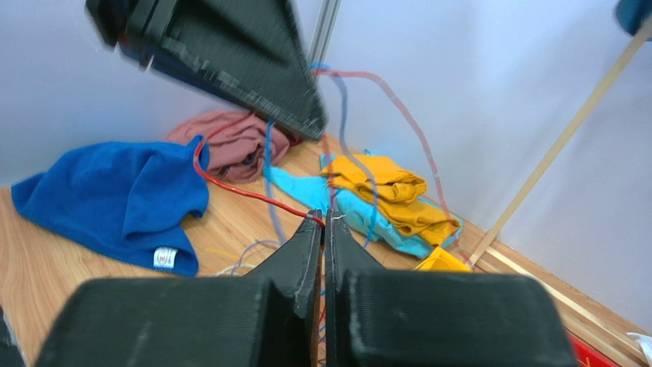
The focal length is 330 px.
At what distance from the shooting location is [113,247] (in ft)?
1.323

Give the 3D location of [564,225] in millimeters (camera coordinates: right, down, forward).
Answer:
(454, 80, 607)

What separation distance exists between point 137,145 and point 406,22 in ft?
1.895

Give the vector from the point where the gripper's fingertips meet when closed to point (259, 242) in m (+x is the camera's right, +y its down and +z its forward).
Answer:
(-0.093, 0.073, 0.342)

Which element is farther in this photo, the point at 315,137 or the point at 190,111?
the point at 190,111

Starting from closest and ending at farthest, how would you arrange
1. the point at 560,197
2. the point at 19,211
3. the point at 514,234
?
1. the point at 19,211
2. the point at 560,197
3. the point at 514,234

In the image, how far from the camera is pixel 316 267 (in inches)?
3.61

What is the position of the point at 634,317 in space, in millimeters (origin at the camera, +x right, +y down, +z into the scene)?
(553, 239, 577)

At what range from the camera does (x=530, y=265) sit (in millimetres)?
643

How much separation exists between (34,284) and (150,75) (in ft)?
1.211

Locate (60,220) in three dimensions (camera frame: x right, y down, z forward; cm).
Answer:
(-32.8, 4.8, 40.8)

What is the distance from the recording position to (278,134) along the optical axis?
0.682 meters

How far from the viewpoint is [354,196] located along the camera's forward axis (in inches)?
22.44

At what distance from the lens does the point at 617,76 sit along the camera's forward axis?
40.1cm

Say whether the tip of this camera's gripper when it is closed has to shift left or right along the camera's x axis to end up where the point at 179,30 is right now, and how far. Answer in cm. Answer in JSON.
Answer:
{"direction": "left", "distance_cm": 5.0}

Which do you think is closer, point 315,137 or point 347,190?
point 315,137

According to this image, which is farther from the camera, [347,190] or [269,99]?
[347,190]

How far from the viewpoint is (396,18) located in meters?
0.706

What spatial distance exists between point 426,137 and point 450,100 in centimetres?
9.4

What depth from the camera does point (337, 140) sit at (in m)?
0.885

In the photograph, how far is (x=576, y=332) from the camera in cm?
51.0

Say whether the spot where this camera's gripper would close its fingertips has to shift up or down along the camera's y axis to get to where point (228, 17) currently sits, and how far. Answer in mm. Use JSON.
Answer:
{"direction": "up", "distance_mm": 78}

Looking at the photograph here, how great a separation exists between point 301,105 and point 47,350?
0.129 m

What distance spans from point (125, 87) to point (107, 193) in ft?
0.634

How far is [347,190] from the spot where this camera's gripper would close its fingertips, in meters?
0.436

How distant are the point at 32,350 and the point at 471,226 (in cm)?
71.9

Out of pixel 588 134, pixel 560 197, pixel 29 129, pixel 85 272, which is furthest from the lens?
pixel 560 197
